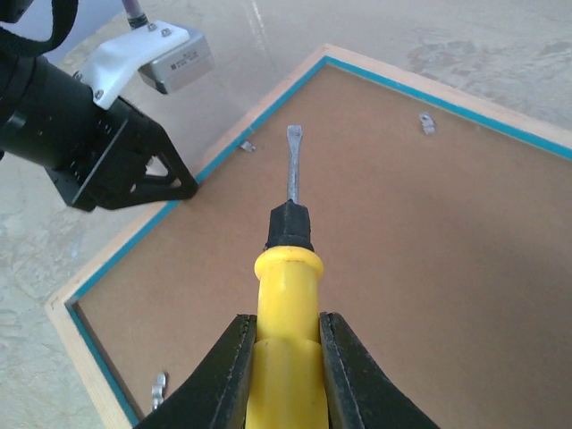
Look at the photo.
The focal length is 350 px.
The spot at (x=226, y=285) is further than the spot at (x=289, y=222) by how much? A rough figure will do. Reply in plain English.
The camera's distance to the spot at (x=226, y=285) is greater than its distance to the spot at (x=289, y=222) by 14 centimetres.
